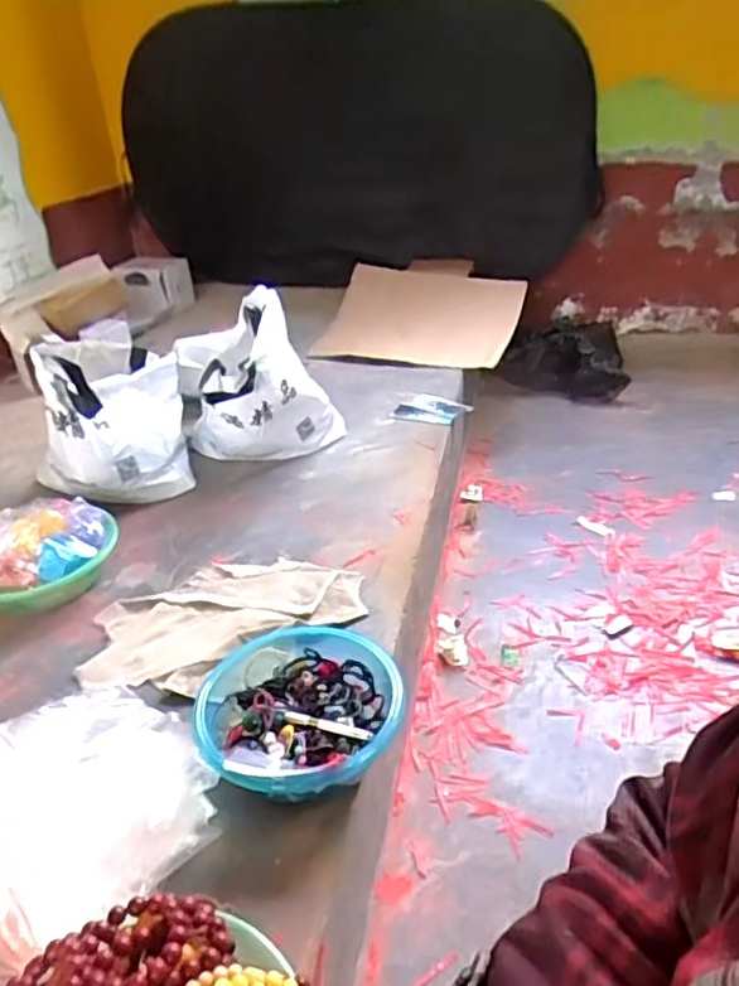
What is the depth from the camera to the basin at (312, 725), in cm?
81.7
